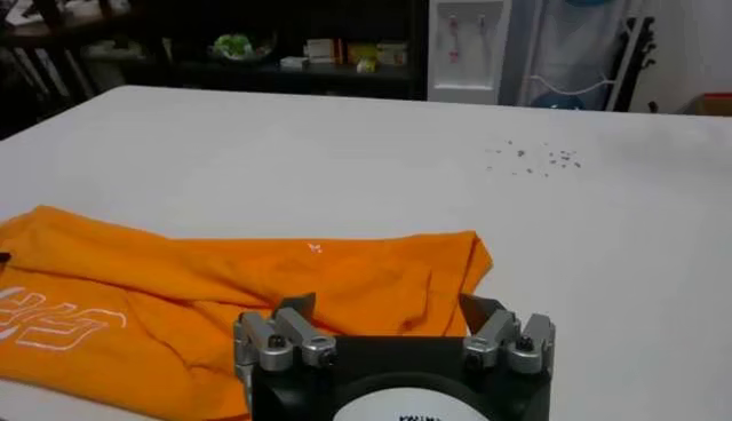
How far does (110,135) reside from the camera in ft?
2.117

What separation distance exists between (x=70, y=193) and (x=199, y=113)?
0.259 m

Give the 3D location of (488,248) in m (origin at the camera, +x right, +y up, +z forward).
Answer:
(0.118, -0.036, 0.371)

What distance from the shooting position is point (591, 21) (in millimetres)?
1595

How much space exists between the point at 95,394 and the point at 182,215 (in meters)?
0.219

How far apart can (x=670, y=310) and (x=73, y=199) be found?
0.675 meters

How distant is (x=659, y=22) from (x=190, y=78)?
95.48 inches

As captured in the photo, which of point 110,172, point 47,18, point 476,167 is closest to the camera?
point 476,167

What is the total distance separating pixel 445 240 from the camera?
374mm

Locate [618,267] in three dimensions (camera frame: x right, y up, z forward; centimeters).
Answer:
(22.8, -5.0, 34.1)

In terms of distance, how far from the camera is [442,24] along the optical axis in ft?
4.730

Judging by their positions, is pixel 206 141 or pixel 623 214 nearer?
pixel 623 214

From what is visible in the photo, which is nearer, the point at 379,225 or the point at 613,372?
the point at 613,372

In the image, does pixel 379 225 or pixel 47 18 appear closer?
pixel 379 225

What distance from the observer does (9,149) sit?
2.065 ft

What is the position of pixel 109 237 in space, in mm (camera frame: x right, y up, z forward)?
(-292, -28, 415)

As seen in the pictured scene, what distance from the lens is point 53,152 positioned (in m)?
0.610

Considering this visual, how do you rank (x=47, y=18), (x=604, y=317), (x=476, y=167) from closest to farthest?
(x=604, y=317), (x=476, y=167), (x=47, y=18)

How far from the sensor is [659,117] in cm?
55.6

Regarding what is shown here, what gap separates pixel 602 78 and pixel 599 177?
157.0 cm

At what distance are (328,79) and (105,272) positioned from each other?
1604mm

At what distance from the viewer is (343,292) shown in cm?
33.8

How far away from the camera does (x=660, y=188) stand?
0.426 m
